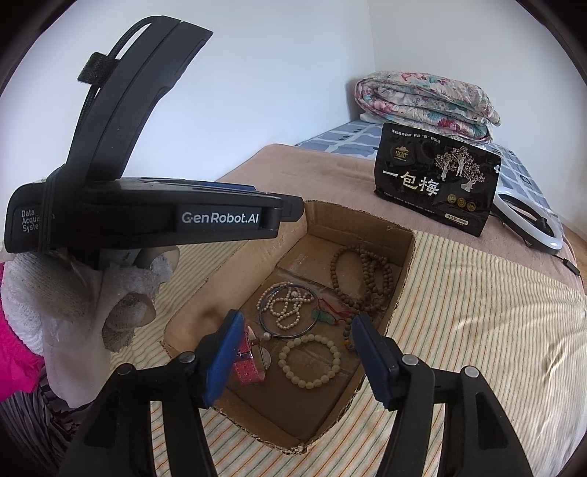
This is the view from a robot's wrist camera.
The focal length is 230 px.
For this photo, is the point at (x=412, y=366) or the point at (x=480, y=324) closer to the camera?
point at (x=412, y=366)
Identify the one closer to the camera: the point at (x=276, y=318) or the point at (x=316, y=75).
point at (x=276, y=318)
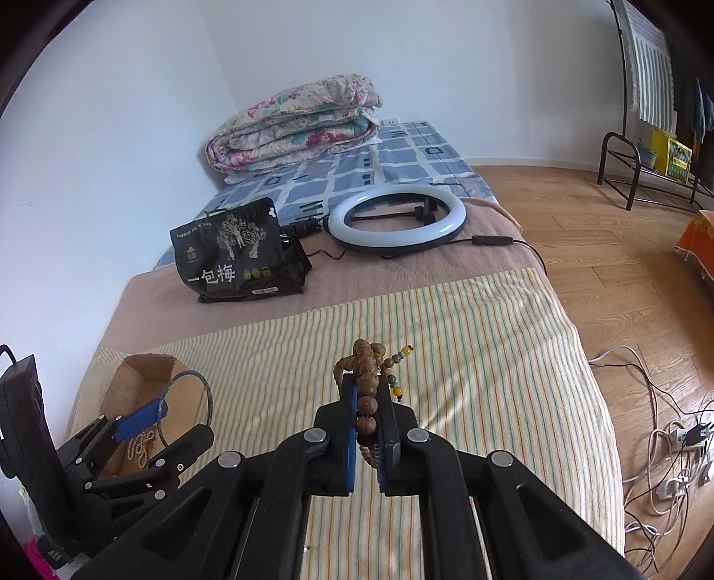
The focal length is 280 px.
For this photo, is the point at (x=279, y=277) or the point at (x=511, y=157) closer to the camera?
point at (x=279, y=277)
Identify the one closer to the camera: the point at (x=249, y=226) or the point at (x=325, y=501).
point at (x=325, y=501)
